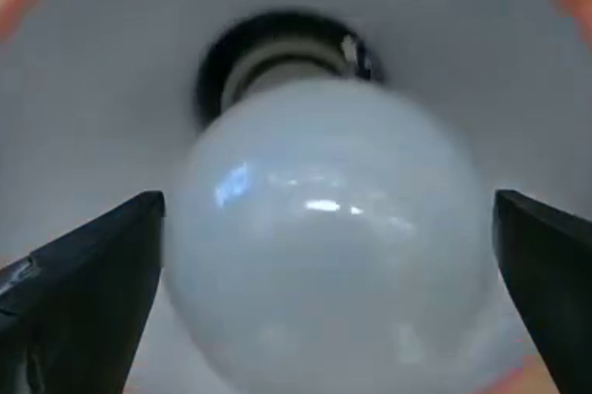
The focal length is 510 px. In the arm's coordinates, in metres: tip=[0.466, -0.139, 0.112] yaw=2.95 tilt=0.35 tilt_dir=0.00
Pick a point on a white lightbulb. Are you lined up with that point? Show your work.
White lightbulb: pixel (319, 210)
Where the gripper would land: (330, 210)
Gap right in the picture ≈ 0.000 m
Gap up in the picture ≈ 0.006 m
Picture right, in the arm's axes = (cos(yaw), sin(yaw)) = (cos(2.95), sin(2.95)) = (-0.982, 0.190)
Picture up, in the arm's axes = (-sin(yaw), cos(yaw)) = (-0.190, -0.982)
Move = gap right * picture right + gap up * picture up = 0.000 * (-0.982, 0.190) + 0.006 * (-0.190, -0.982) = (-0.001, -0.006) m
New position = tip + move = (0.466, -0.139) + (-0.001, -0.006) = (0.465, -0.145) m
Length of the move = sqrt((-0.001)^2 + (-0.006)^2) = 0.006 m
Lined up (within 0.02 m)? 0.006 < 0.02, so yes
